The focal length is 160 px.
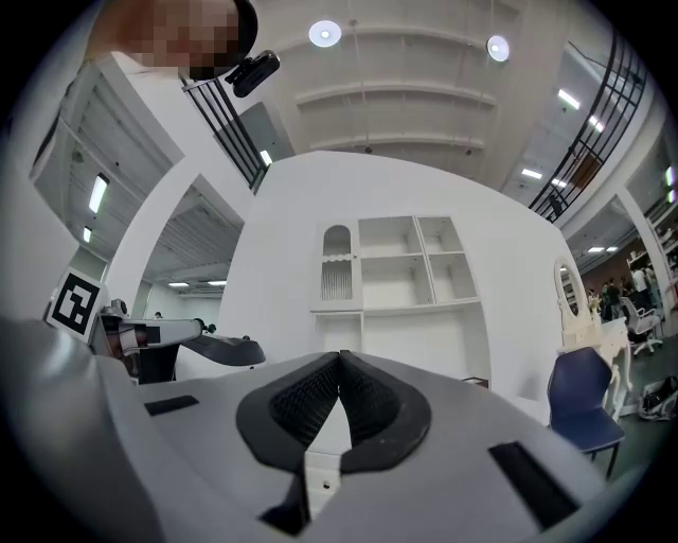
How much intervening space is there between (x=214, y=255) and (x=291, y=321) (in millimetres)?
2826

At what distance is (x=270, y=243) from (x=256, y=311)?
0.644 meters

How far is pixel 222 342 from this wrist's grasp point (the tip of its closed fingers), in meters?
0.775

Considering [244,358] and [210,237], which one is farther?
[210,237]

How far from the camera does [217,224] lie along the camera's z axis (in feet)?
6.435

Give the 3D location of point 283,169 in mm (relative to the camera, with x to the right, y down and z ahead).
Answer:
(-838, -1517, 2049)

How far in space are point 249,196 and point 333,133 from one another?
3.772 m

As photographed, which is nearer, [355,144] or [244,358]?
[244,358]

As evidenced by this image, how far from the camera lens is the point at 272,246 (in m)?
1.420

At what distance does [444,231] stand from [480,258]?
1.280ft

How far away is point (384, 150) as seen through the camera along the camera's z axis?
4.050 meters

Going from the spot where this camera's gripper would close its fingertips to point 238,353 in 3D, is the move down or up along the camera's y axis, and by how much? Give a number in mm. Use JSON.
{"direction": "down", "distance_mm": 330}

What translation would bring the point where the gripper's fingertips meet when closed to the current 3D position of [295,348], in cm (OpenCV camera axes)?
(-30.5, 47.3, 91.4)

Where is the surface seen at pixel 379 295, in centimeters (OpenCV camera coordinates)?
(27.3, 16.1, 108.1)

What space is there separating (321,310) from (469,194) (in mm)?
1860

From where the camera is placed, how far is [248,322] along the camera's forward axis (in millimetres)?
1146

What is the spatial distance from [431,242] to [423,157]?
15.890 ft

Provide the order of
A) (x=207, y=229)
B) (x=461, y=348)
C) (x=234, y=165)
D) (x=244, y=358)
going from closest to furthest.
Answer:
(x=244, y=358) → (x=461, y=348) → (x=234, y=165) → (x=207, y=229)

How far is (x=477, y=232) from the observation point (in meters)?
1.134

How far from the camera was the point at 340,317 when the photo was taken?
94.6cm

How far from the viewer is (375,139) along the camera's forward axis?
3769mm

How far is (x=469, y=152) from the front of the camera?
3533 millimetres

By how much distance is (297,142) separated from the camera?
3174mm

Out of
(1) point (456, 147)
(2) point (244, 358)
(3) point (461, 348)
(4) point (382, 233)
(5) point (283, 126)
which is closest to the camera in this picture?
(2) point (244, 358)

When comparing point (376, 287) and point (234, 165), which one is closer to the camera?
point (376, 287)

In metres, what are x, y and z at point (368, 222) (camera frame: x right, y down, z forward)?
(0.198, -0.356, 1.103)

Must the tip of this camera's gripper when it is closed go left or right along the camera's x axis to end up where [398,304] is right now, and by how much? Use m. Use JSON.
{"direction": "right", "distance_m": 0.401}
